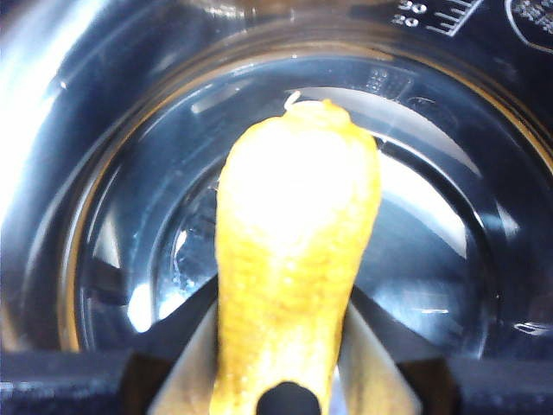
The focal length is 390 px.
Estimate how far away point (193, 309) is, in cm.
9.6
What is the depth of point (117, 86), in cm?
14.2
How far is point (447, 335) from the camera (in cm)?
18.4
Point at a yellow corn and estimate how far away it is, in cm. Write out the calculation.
Position in the image: (295, 259)
Edge pixels: (292, 382), (302, 102)
Size in the image = sqrt((302 - 292)**2 + (382 - 102)**2) = 280 px
Actual size ~ 6.8 cm
Distance = focal length * actual size / size in the image = 390 * 6.8 / 280 = 9.5 cm
